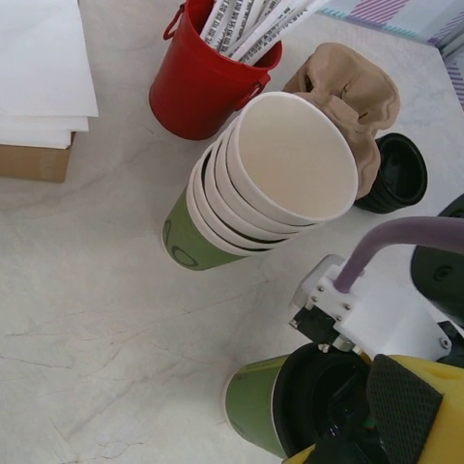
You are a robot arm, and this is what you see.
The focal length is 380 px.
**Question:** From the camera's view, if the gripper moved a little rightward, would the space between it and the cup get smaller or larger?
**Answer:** Smaller.

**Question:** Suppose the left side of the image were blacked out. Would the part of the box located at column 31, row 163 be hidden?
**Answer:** Yes.

